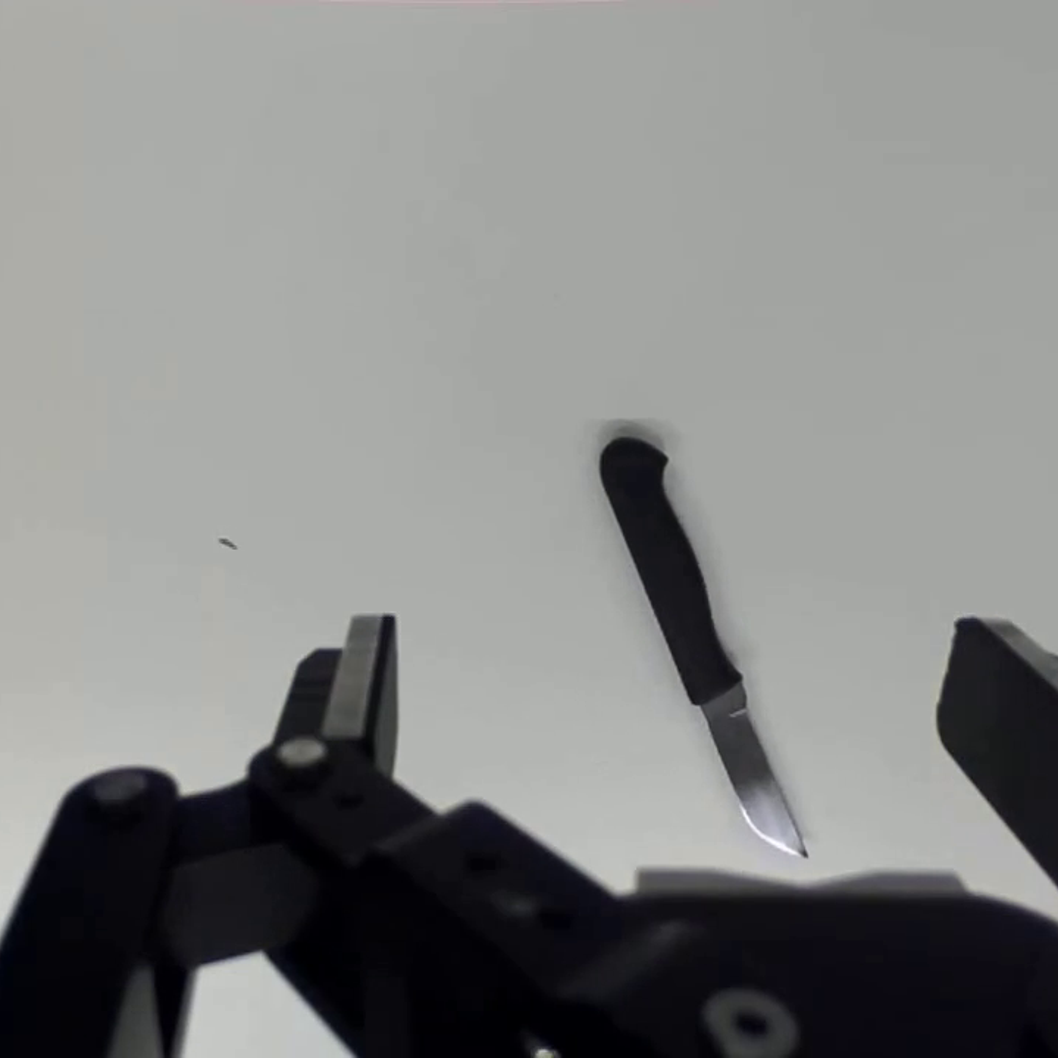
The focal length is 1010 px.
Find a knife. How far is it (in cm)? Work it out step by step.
Location: (710, 661)
Opposite edges: (621, 434), (766, 841)
Apparent size = √((766 - 621)² + (841 - 434)²) = 432 px
Physical size ≈ 16.6 cm
Depth = focal length · physical size / apparent size = 1010 · 16.6 / 432 = 38.8 cm
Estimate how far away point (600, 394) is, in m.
0.362
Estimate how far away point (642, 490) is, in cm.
35.9
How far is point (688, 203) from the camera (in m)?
0.347
